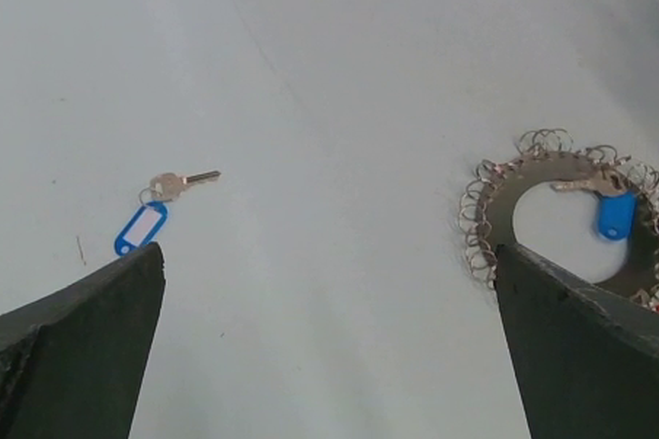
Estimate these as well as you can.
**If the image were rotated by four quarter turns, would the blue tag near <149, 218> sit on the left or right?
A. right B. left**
B

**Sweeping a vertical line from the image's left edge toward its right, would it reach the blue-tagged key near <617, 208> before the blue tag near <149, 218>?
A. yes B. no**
B

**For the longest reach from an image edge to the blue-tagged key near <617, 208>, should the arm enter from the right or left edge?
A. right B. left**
B

